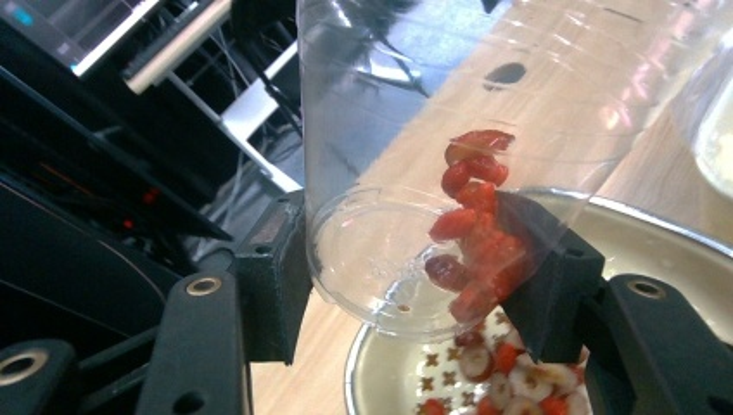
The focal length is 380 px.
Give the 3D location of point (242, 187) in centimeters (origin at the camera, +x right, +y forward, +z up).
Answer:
(-66.2, 200.5, 10.9)

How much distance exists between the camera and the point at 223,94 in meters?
1.875

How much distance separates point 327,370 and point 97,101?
1.579m

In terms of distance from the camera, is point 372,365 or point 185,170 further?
point 185,170

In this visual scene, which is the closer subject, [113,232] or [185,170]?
[113,232]

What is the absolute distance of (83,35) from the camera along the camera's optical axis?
1205mm

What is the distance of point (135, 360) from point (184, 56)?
1.394 metres

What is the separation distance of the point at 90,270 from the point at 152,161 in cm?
82.5

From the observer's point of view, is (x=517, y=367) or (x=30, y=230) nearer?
(x=517, y=367)

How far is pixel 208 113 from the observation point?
156.6 cm

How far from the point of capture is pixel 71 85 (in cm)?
135.2

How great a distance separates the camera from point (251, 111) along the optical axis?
5.574ft

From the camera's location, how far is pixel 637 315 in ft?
0.201

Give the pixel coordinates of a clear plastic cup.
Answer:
[448, 163]

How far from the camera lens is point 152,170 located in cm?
181.5

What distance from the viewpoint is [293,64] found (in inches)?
54.09

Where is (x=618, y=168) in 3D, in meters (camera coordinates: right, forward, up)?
(0.204, 0.302, 0.032)

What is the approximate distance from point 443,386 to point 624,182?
0.231m
